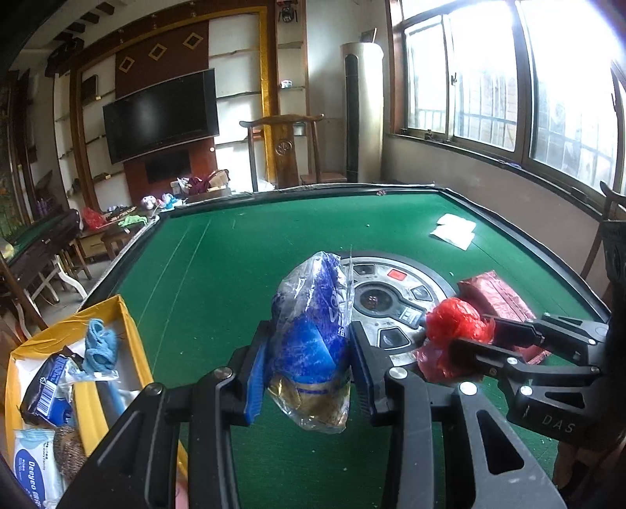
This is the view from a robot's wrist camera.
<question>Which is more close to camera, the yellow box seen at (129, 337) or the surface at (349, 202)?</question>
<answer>The yellow box seen at (129, 337) is in front.</answer>
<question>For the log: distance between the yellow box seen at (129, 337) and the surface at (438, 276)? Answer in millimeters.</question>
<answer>That's roughly 393 mm.</answer>
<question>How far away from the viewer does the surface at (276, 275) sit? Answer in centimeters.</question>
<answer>About 33.5 cm.</answer>
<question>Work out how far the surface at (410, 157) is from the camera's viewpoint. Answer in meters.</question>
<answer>The surface at (410, 157) sits about 1.781 m away.</answer>
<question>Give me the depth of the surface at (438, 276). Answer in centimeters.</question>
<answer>Roughly 31.6 cm from the viewpoint.</answer>
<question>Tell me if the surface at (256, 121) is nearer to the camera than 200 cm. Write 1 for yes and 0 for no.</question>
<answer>1</answer>
